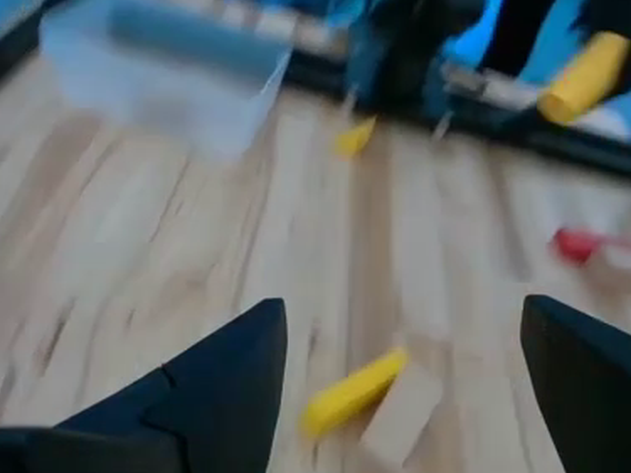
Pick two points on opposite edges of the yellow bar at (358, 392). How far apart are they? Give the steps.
Real size ≈ 7.3 cm
Edges: (300, 426), (403, 366)
Size in the image = sqrt((403 - 300)^2 + (426 - 366)^2) = 119 px
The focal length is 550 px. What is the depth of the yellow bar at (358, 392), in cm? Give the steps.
Depth = focal length * real size / size in the image = 550 * 7.3 / 119 = 33.7 cm
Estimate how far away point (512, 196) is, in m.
0.572
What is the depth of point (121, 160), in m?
0.443
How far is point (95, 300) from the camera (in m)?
0.344
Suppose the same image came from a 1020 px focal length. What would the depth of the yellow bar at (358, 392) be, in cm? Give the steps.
Depth = focal length * real size / size in the image = 1020 * 7.3 / 119 = 62.6 cm
